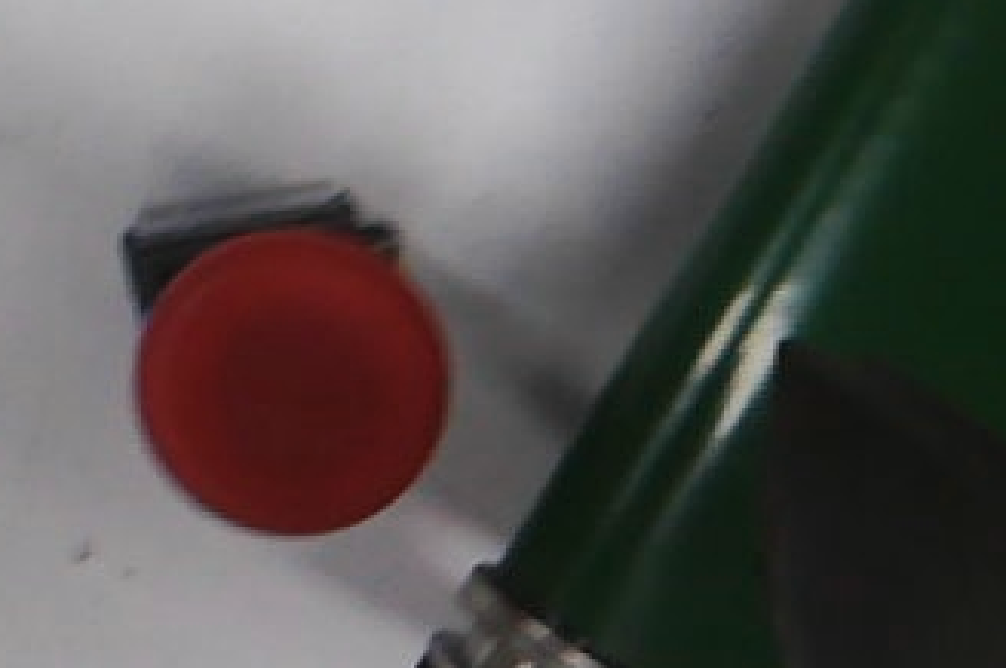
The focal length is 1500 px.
Operator: For my lab report, what is the width of the red-capped button near (x=292, y=353)? Report lengths in millimeters. Roughly is fine.
Robot: 38 mm or so.
